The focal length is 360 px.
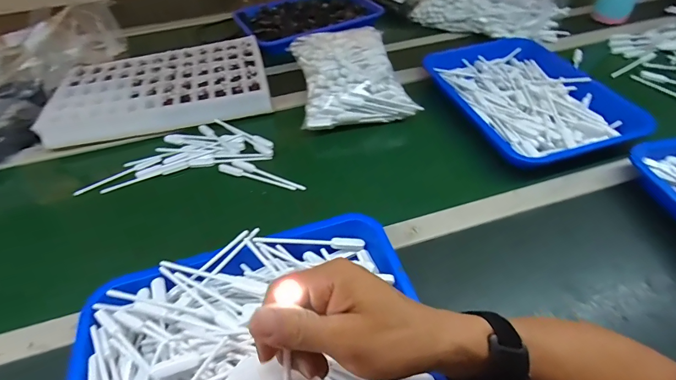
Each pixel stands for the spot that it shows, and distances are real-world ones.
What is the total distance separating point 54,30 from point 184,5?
130.7cm

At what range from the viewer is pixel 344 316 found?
0.228 meters

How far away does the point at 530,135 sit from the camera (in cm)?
59.5

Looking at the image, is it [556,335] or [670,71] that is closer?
[556,335]

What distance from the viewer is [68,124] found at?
0.660 m

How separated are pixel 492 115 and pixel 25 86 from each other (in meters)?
0.944

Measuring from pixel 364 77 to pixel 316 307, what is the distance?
0.500 meters

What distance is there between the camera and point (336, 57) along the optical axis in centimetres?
67.9

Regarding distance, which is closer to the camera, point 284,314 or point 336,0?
point 284,314

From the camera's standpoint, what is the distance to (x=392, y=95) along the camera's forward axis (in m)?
0.643

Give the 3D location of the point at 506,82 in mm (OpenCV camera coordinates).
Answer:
(333, -213, 710)

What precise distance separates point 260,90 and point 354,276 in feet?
1.846

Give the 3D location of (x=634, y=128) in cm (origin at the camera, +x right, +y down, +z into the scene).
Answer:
(49.2, -10.3, 59.6)

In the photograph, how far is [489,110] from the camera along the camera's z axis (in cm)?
64.7

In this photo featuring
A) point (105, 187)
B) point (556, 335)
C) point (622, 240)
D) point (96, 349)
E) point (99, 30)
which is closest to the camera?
point (556, 335)

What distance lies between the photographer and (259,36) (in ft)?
3.035

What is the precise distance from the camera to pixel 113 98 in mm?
704

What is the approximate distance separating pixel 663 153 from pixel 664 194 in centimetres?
9.6

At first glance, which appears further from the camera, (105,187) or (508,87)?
(508,87)

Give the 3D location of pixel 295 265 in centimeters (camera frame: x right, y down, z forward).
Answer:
(-5.2, 9.3, 44.0)

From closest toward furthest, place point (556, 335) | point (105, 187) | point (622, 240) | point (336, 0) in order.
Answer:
point (556, 335)
point (622, 240)
point (105, 187)
point (336, 0)

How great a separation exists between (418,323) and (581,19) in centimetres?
100.9

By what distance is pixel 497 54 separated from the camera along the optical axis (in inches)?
31.42
